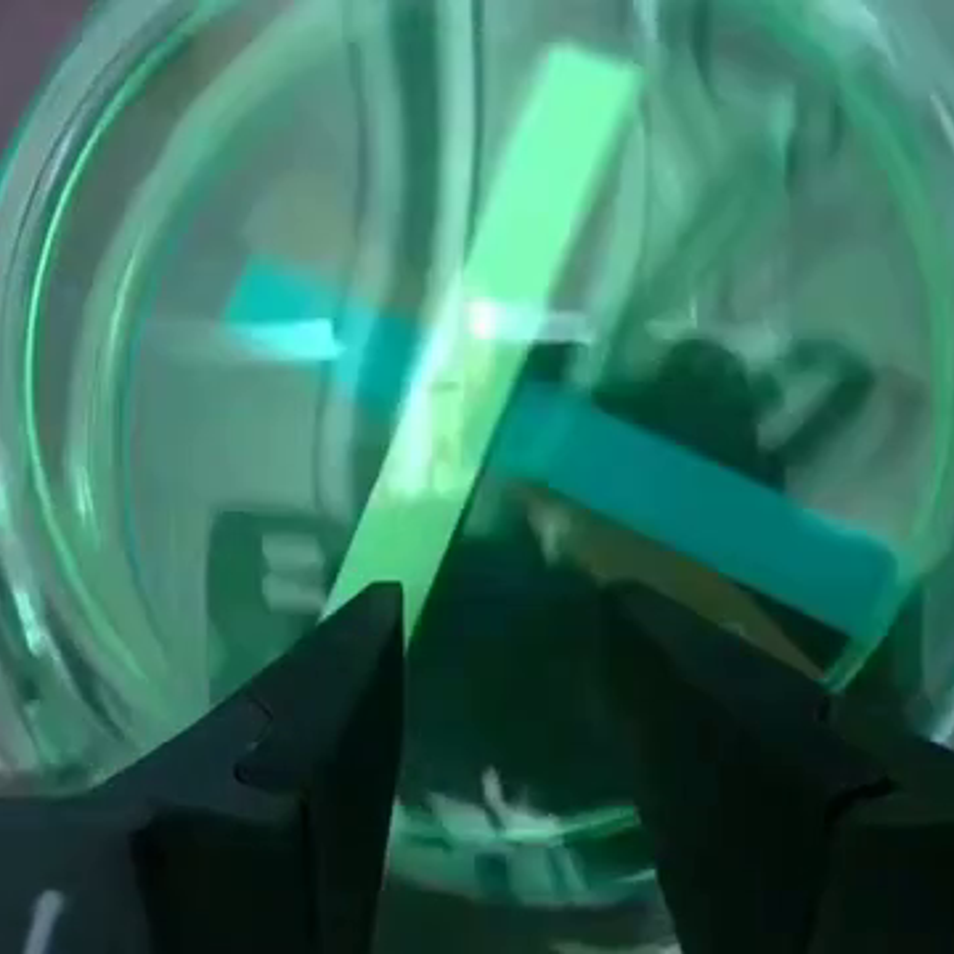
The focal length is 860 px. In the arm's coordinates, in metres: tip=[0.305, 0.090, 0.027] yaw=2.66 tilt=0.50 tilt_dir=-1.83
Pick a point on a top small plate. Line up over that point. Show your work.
Top small plate: pixel (372, 319)
Where the gripper would land: (512, 630)
Error right in the image ≈ -0.023 m
Error up in the image ≈ 0.053 m
Image right, in the arm's axes = (cos(yaw), sin(yaw)) = (cos(2.66), sin(2.66)) = (-0.886, 0.463)
Image up, in the arm's axes = (-sin(yaw), cos(yaw)) = (-0.463, -0.886)
Move = error right * image right + error up * image up = -0.023 * (-0.886, 0.463) + 0.053 * (-0.463, -0.886) = (-0.004, -0.058) m
Target = tip + move = (0.305, 0.090) + (-0.004, -0.058) = (0.301, 0.032) m
Distance to move = sqrt((-0.004)^2 + (-0.058)^2) = 0.058 m
Already lined up (within 0.02 m)? 0.058 >= 0.02, so no
